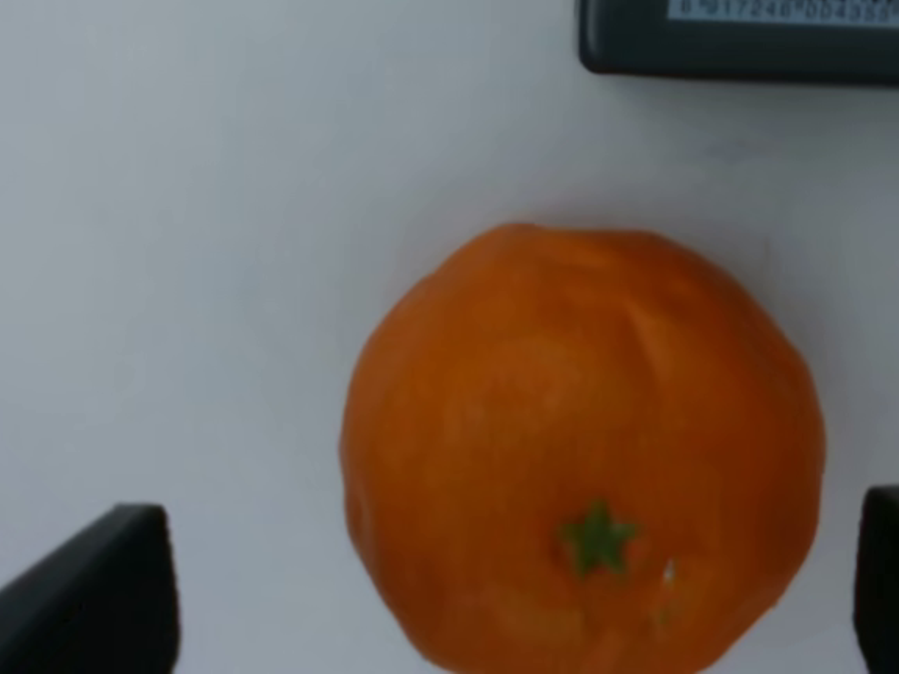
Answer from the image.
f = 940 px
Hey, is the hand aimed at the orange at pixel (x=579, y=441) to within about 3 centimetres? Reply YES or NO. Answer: YES
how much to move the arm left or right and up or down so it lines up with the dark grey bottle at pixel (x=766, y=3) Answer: Right by 3.7 centimetres, then up by 6.2 centimetres
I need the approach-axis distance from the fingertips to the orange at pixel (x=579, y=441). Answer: 1.3 centimetres
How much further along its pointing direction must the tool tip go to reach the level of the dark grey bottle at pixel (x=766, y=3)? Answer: 4.9 centimetres
